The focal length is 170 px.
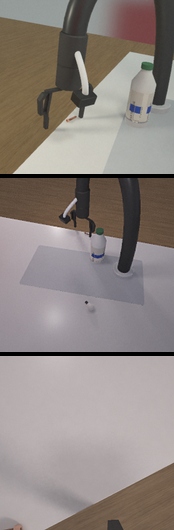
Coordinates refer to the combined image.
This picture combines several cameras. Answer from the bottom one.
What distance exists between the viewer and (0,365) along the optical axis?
96mm

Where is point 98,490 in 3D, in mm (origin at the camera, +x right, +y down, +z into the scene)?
(8, 35, 123)

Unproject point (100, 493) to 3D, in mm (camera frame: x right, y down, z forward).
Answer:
(9, 37, 124)

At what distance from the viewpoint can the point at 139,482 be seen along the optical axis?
0.989 metres

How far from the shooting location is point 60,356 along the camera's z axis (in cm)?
9.8

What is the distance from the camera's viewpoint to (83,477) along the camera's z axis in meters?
0.119

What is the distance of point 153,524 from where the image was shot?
107.2 cm

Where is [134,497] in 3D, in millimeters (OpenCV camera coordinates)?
(281, 324, 1011)

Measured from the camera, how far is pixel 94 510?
39.65 inches

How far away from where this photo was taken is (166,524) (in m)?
1.081

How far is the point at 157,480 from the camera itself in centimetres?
99.6

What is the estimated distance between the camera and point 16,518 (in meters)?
0.122
